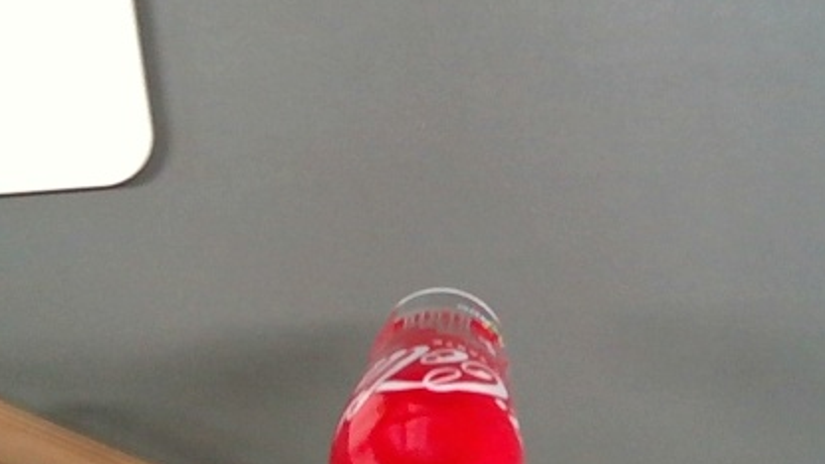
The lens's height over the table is 512 mm.
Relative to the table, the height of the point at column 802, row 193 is 0 mm.
